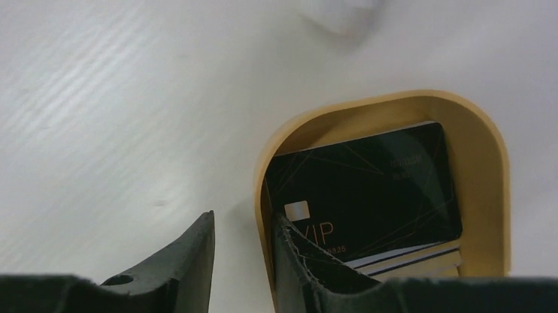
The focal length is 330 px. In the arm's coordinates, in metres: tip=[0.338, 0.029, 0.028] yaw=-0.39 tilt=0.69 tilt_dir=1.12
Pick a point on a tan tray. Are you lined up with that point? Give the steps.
Tan tray: pixel (487, 143)
Going straight down, the gripper lands at: (239, 204)
Gap right in the image ≈ 0.119 m
Gap up in the image ≈ 0.033 m
Image right, in the arm's axes = (cos(yaw), sin(yaw)) = (cos(-0.39), sin(-0.39)) = (0.925, -0.380)
Image up, in the arm's axes = (-sin(yaw), cos(yaw)) = (0.380, 0.925)
Move = gap right × image right + gap up × image up = 0.119 × (0.925, -0.380) + 0.033 × (0.380, 0.925) = (0.123, -0.015) m
New position = tip + move = (0.338, 0.029) + (0.123, -0.015) = (0.461, 0.014) m
Distance to move = √(0.123² + (-0.015)²) = 0.124 m
Lined up (within 0.02 m)? 0.124 ≥ 0.02, so no
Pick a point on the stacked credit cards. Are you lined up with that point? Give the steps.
Stacked credit cards: pixel (364, 195)
Going straight down, the gripper lands at: (239, 204)
Gap right in the image ≈ 0.062 m
Gap up in the image ≈ 0.007 m
Image right, in the arm's axes = (cos(yaw), sin(yaw)) = (cos(-0.39), sin(-0.39)) = (0.925, -0.380)
Image up, in the arm's axes = (-sin(yaw), cos(yaw)) = (0.380, 0.925)
Move = gap right × image right + gap up × image up = 0.062 × (0.925, -0.380) + 0.007 × (0.380, 0.925) = (0.060, -0.017) m
New position = tip + move = (0.338, 0.029) + (0.060, -0.017) = (0.398, 0.012) m
Distance to move = √(0.060² + (-0.017)²) = 0.062 m
Lined up (within 0.02 m)? 0.062 ≥ 0.02, so no
